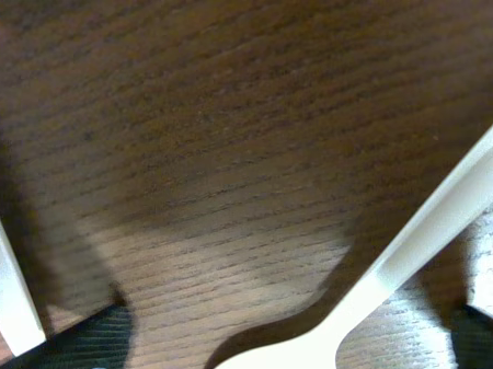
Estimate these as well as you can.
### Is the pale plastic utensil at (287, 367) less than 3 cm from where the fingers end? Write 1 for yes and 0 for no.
1

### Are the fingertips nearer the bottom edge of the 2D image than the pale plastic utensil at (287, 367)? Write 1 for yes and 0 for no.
0

